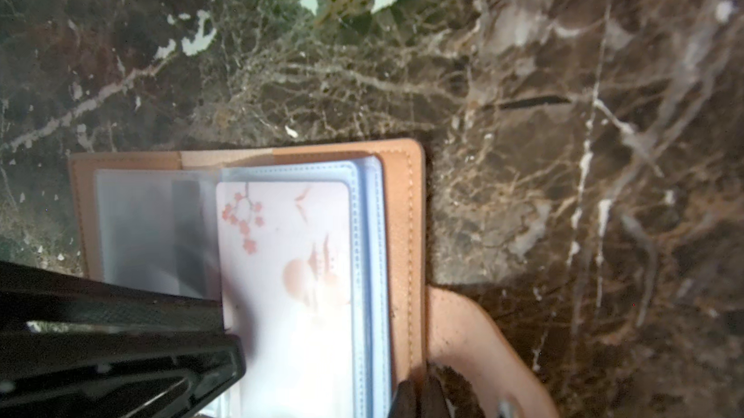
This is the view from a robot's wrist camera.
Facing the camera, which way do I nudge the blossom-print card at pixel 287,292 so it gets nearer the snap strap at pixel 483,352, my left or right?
Left.
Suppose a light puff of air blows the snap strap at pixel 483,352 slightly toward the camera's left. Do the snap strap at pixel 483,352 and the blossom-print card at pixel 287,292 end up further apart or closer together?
Closer together.
